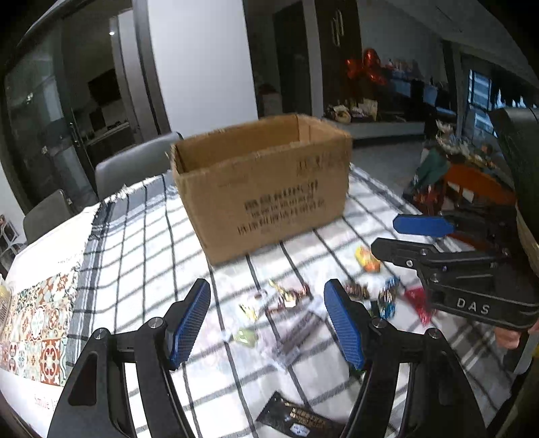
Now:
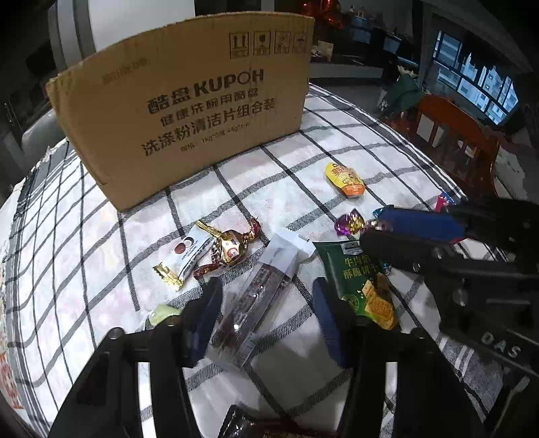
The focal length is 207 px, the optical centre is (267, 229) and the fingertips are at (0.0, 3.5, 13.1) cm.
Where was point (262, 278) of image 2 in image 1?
[307, 318]
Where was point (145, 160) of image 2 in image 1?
[238, 237]
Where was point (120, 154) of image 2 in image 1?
[222, 231]
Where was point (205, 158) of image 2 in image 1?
[275, 236]
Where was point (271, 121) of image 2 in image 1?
[321, 213]
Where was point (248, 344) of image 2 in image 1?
[293, 354]
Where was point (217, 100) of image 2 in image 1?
[287, 202]
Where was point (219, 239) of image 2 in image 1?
[284, 293]
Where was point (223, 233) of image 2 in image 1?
[286, 290]
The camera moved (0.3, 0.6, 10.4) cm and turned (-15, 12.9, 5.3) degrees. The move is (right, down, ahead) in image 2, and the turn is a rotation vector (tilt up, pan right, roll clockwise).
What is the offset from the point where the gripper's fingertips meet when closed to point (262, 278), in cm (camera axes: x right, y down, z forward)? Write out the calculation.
Same point in image 1: (307, 318)
Lens distortion: too large to triangulate
Estimated depth ≈ 13.2 cm
Right of the camera = (x - centre x) · depth / focal length = (262 - 267) · 13.2 / 207 = -0.3 cm
Down from the camera = (y - centre y) · depth / focal length = (278 - 229) · 13.2 / 207 = 3.1 cm
From the fingertips = (right, down, depth) - fingertips = (-0.3, 3.1, 13.2) - (0.0, 3.5, 13.1) = (-0.3, -0.4, 0.1) cm
Would closing now pinch that exact spot? yes
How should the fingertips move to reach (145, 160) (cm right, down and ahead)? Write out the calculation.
Same point in image 1: (238, 237)
Lens distortion: too large to triangulate
Estimated depth ≈ 14.8 cm
Right of the camera ≈ -10.4 cm
Down from the camera ≈ -5.9 cm
From the fingertips = (right, down, depth) - fingertips = (-10.4, -5.9, 14.8) - (0.0, 3.5, 13.1) = (-10.4, -9.4, 1.7) cm
Would closing now pinch that exact spot? no
